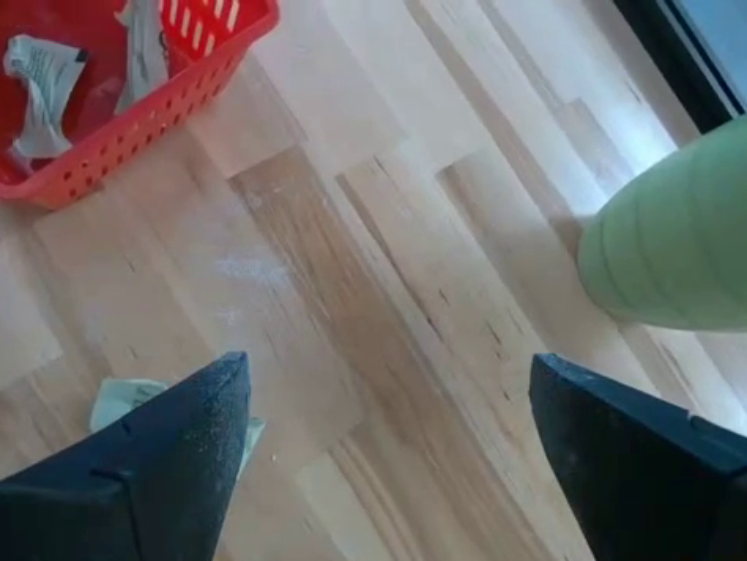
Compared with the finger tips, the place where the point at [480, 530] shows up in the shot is lower.
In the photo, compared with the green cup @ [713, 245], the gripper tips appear lower.
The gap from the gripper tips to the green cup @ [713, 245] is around 14.8 cm.
